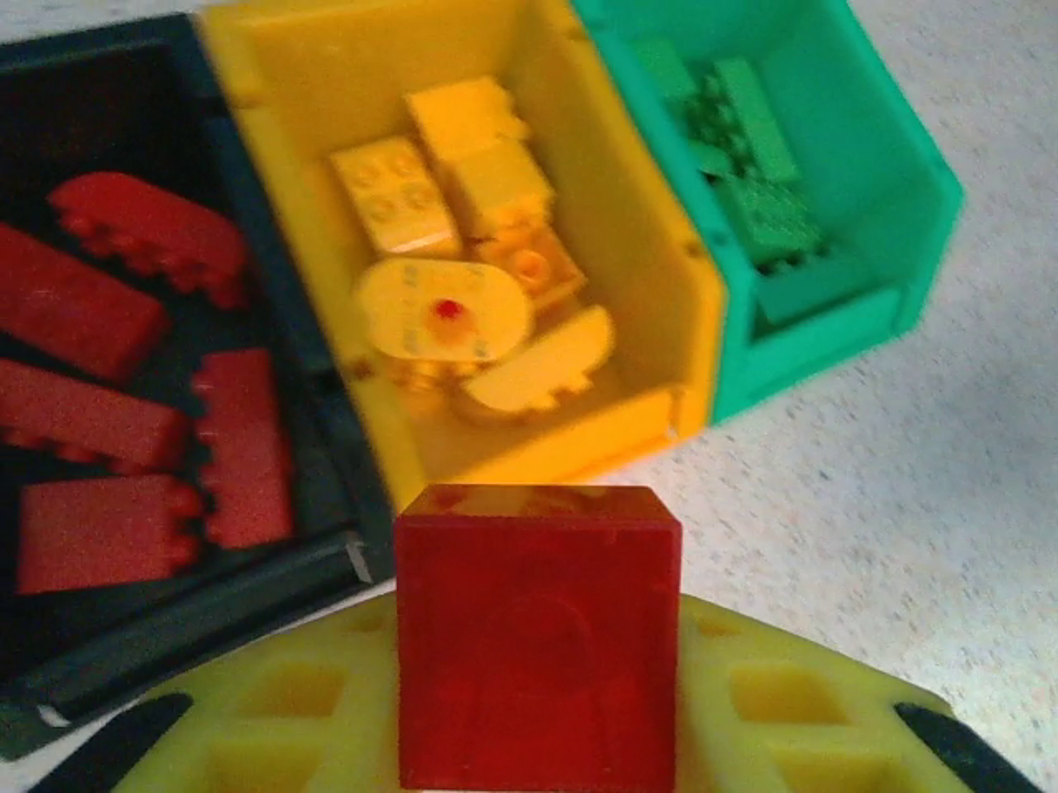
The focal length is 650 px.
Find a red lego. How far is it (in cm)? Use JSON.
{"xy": [538, 593], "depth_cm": 6.5}
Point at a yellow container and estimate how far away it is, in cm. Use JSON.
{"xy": [318, 73], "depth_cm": 21.4}
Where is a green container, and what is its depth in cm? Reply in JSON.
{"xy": [880, 190], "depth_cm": 26.7}
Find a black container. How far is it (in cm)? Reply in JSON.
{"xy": [119, 98], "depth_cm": 19.4}
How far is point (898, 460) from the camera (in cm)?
30.4
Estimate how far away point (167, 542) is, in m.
0.194
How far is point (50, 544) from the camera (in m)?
0.185
